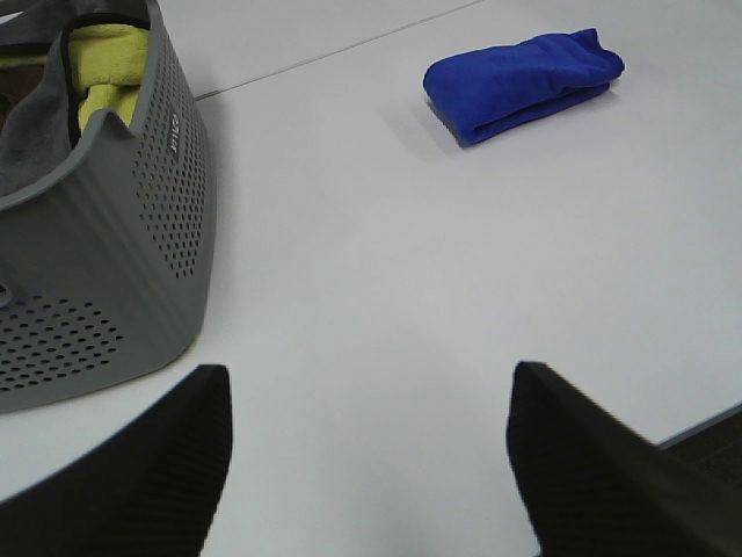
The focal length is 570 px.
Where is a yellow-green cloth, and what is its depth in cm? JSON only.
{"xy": [106, 64], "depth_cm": 49.4}
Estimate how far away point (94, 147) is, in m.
0.33
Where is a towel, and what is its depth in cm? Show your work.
Location: (524, 85)
Endpoints: (512, 46), (540, 118)
Size in pixels = sqrt((540 - 512)^2 + (118 - 46)^2) = 77 px
Actual size ≈ 7.9 cm
Depth = focal length * actual size / size in pixels = 570 * 7.9 / 77 = 58.5 cm
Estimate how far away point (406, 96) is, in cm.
63.6
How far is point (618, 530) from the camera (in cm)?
7.5
